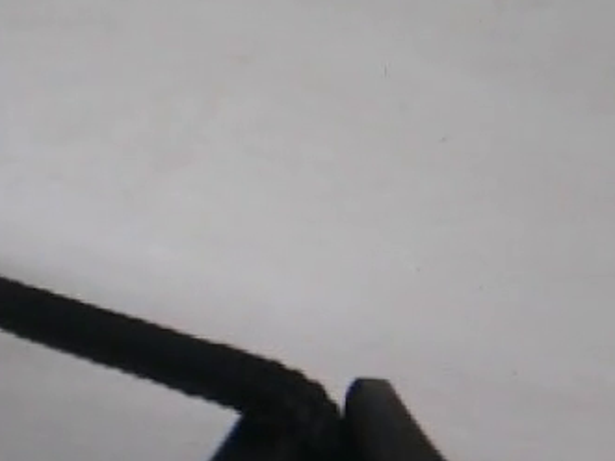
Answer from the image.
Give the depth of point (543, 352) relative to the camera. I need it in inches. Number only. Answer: 14.4
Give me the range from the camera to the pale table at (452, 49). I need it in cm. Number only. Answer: 34.6
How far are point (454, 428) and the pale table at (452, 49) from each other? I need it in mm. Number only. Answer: 143
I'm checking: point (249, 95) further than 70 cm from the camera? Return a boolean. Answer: False
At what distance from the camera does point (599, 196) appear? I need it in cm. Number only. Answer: 37.8
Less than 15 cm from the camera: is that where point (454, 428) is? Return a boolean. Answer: False
